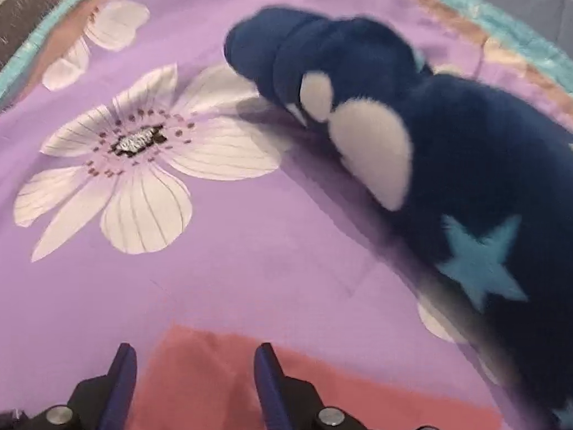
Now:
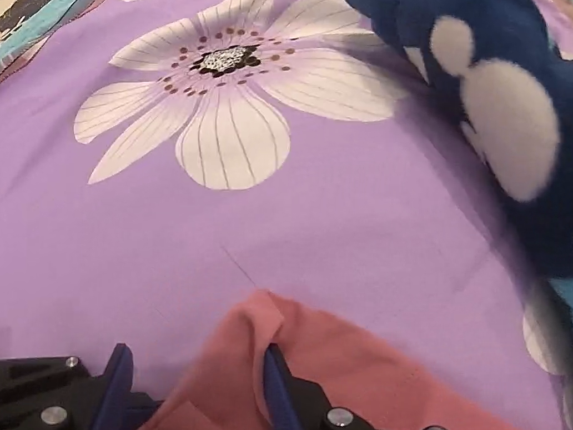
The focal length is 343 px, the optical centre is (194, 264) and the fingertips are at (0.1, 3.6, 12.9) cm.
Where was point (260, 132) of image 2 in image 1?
[167, 201]
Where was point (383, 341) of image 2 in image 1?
[290, 350]
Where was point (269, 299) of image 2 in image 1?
[184, 332]
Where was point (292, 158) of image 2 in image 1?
[195, 218]
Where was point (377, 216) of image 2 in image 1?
[269, 253]
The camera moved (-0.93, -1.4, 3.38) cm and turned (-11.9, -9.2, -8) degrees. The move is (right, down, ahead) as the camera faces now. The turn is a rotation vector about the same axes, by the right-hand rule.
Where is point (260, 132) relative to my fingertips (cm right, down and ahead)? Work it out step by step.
In image 1: (167, 201)
Lens distortion: too large to triangulate
Estimated depth ≈ 17.2 cm
Right of the camera ≈ 3.6 cm
Down from the camera ≈ -7.1 cm
From the fingertips = (right, down, depth) - fingertips = (3.6, -7.1, 17.2) - (0.1, 3.6, 12.9) = (3.5, -10.7, 4.3) cm
Between the fingers? no
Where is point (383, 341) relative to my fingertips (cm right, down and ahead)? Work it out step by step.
In image 1: (290, 350)
Lens distortion: too large to triangulate
Estimated depth ≈ 11.3 cm
Right of the camera ≈ 7.2 cm
Down from the camera ≈ 2.9 cm
From the fingertips = (right, down, depth) - fingertips = (7.2, 2.9, 11.3) - (0.1, 3.6, 12.9) = (7.1, -0.7, -1.6) cm
Between the fingers? no
